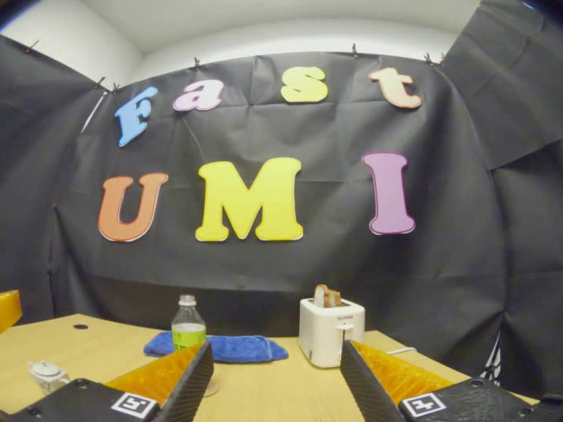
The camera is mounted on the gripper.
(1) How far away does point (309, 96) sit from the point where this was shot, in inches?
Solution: Maybe 36.8 in.
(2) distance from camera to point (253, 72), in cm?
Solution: Roughly 103.1 cm from the viewpoint.
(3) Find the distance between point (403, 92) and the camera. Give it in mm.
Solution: Point (403, 92) sits about 853 mm away.
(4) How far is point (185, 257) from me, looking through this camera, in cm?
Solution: Point (185, 257) sits about 75.1 cm away.
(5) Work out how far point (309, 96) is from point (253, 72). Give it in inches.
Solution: Just about 13.5 in.
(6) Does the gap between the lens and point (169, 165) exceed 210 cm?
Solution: no
